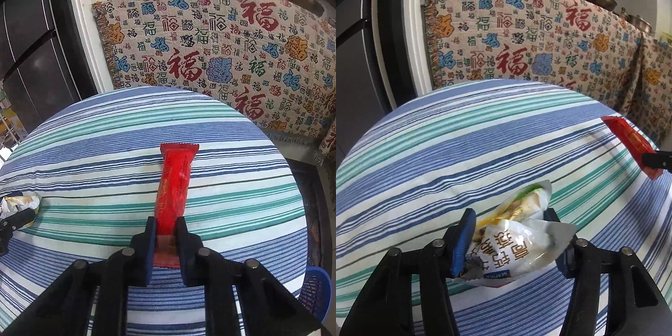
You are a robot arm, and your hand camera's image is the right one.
farther target (the striped tablecloth near (459, 145), the crumpled white snack bag near (518, 248)): the striped tablecloth
farther from viewpoint the red wrapper near (629, 140) vs the spot at pixel (625, 171): the spot at pixel (625, 171)
greater camera distance (the spot at pixel (562, 188), the spot at pixel (559, 95)): the spot at pixel (559, 95)
the spot at pixel (388, 145) camera distance: 24 cm
camera range to the spot at pixel (563, 299): 11 cm
